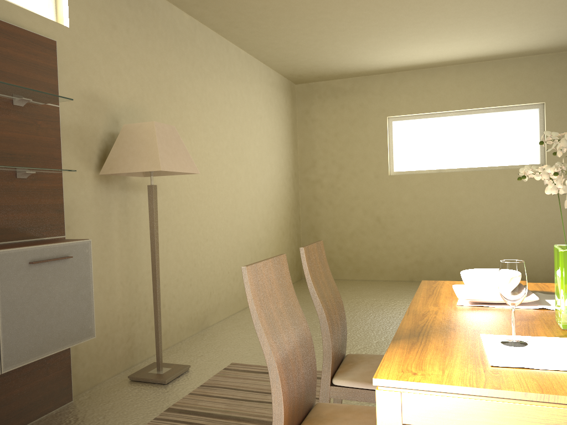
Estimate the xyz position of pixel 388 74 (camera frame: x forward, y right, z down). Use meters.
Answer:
(7.04, 1.50, -1.98)

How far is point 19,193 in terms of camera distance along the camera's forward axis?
276cm

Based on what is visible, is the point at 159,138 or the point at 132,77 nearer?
the point at 159,138

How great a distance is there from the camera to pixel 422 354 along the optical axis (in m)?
1.31

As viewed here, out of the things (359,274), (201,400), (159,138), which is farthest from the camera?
(359,274)

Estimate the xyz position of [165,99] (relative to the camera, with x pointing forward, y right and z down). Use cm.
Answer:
(422, -101, -97)

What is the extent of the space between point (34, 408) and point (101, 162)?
161 cm

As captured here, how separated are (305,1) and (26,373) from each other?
363cm

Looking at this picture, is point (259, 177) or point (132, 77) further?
point (259, 177)

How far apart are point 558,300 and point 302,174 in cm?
610

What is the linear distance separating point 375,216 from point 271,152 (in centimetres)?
184

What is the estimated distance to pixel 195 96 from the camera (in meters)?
4.70

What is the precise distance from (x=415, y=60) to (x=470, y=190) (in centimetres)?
192

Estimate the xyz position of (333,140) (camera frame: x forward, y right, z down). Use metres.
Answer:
(7.35, 0.74, -1.08)

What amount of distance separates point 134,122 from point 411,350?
308 centimetres

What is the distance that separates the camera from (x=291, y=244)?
716cm

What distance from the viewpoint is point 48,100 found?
9.16ft

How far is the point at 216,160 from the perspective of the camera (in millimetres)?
5059

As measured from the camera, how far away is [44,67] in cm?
295

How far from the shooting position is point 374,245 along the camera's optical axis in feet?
23.6

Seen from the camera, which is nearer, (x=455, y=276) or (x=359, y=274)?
(x=455, y=276)

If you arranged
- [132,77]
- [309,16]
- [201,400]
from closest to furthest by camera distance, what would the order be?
[201,400] < [132,77] < [309,16]

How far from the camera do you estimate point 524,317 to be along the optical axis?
5.47ft
